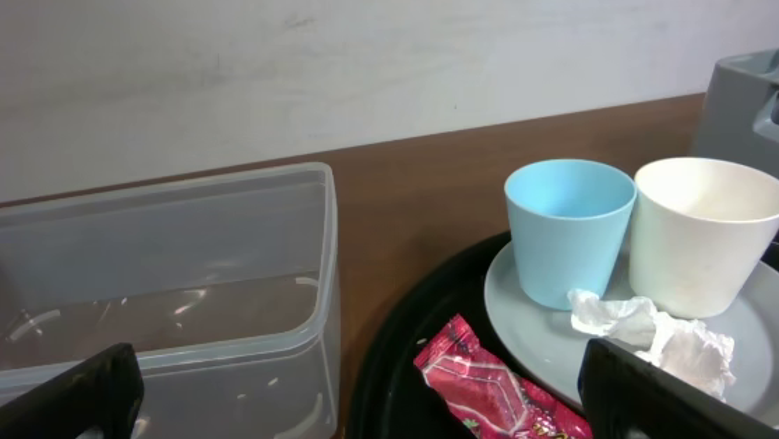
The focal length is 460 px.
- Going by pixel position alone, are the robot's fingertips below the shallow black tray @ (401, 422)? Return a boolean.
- False.
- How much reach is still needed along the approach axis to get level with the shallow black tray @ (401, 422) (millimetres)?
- About 108 mm.
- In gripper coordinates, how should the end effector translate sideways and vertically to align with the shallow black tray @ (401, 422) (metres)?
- Move the gripper 0.022 m right and 0.155 m down.
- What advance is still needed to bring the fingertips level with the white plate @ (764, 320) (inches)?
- Approx. 5.9 in.
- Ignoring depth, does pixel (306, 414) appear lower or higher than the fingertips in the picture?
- Pixel (306, 414) is lower in the picture.
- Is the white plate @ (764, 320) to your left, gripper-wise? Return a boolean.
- False
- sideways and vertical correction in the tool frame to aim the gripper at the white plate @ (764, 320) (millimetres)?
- The alignment correction needed for the white plate @ (764, 320) in the gripper's frame is 250 mm right and 115 mm down.
